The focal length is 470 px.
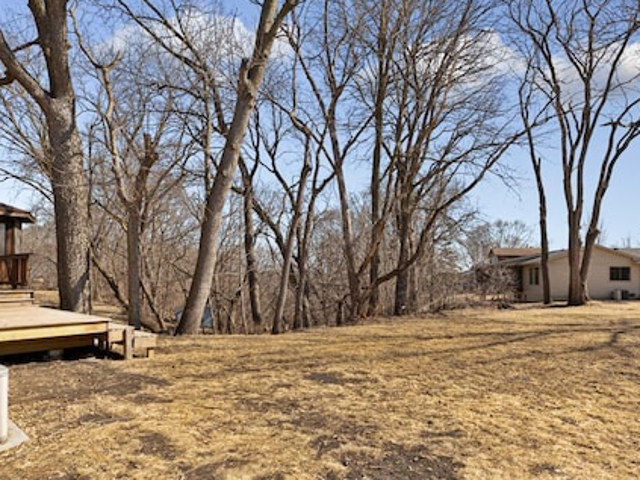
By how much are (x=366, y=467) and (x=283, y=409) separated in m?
1.33

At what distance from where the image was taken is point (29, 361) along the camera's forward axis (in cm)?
597

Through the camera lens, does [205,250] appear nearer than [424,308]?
Yes

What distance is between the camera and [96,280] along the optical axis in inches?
933

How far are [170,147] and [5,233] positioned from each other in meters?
5.15

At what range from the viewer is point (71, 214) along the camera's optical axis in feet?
27.1

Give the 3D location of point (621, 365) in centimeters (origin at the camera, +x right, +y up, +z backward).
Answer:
(393, -163, -572)

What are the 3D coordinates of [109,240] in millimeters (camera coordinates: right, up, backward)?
(-8500, -56, -20464)

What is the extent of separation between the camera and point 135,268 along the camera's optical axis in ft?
29.1

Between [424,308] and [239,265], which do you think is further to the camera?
[239,265]

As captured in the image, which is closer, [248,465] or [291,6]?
[248,465]

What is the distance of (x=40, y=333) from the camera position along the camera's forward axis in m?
5.26

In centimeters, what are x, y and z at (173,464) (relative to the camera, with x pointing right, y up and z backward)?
(-89, -138, -294)

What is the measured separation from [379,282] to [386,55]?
19.3 ft

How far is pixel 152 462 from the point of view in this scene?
2971 millimetres

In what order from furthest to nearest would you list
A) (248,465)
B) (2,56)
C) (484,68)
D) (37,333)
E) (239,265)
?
(239,265), (484,68), (2,56), (37,333), (248,465)

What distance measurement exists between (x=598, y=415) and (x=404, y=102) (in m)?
10.8

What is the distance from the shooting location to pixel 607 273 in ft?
80.0

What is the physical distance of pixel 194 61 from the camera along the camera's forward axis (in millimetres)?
11199

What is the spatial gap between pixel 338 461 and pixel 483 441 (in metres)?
1.14

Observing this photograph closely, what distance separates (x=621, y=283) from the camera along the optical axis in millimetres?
24132

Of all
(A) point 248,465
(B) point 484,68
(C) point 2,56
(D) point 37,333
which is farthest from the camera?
(B) point 484,68

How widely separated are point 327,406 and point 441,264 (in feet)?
63.0
